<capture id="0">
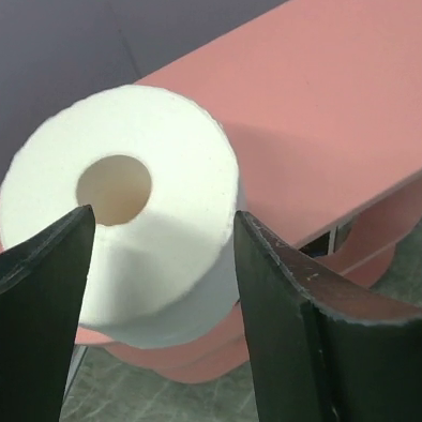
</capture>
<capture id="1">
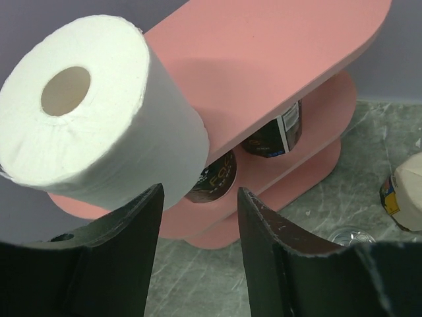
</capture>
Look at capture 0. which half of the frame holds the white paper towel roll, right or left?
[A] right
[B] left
[B]
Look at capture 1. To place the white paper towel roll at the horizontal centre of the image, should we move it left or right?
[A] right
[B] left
[A]
